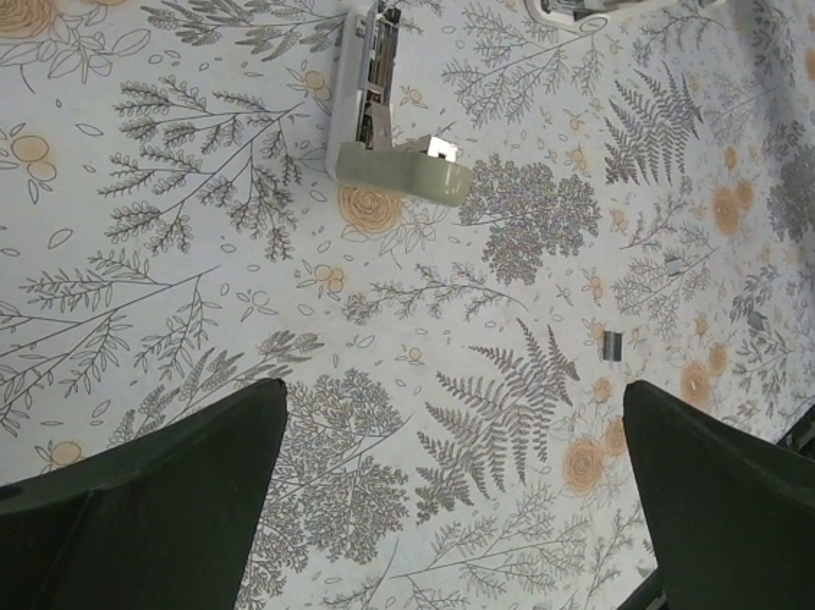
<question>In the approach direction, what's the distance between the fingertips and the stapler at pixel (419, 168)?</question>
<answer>101 millimeters</answer>
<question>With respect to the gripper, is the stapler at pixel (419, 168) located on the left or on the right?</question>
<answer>left</answer>
